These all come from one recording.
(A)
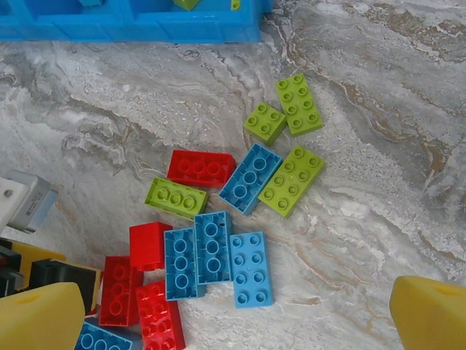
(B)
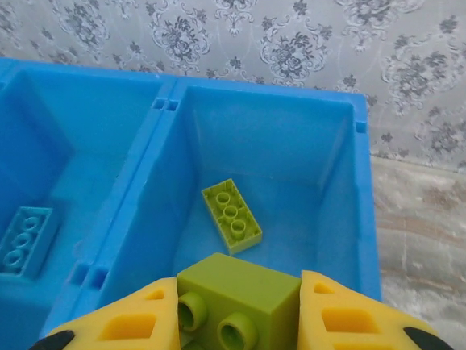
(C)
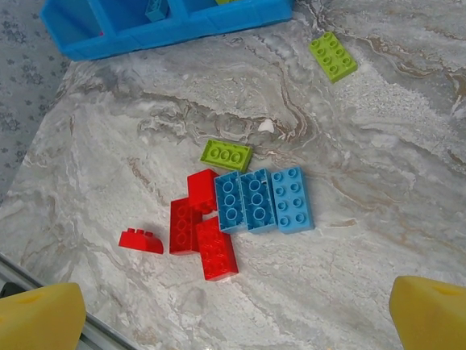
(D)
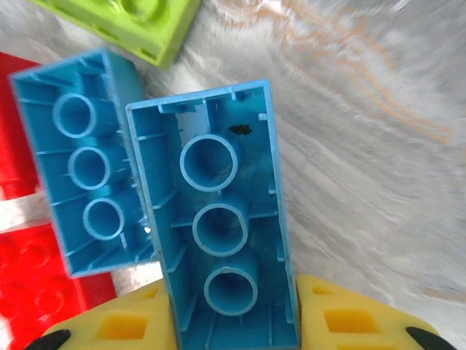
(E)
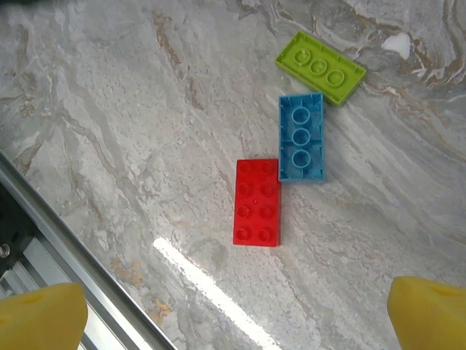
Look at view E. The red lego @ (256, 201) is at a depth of 23 centimeters.
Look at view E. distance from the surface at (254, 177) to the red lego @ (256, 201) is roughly 2 centimeters
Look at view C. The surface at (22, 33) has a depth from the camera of 66 centimeters.
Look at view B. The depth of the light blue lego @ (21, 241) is 28 centimeters.
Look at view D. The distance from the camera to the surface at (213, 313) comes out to 9 centimeters.
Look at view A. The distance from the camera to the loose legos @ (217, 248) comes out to 30 centimeters.
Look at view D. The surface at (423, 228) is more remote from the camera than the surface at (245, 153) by 2 centimeters.
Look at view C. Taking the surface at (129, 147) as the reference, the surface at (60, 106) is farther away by 15 centimeters.
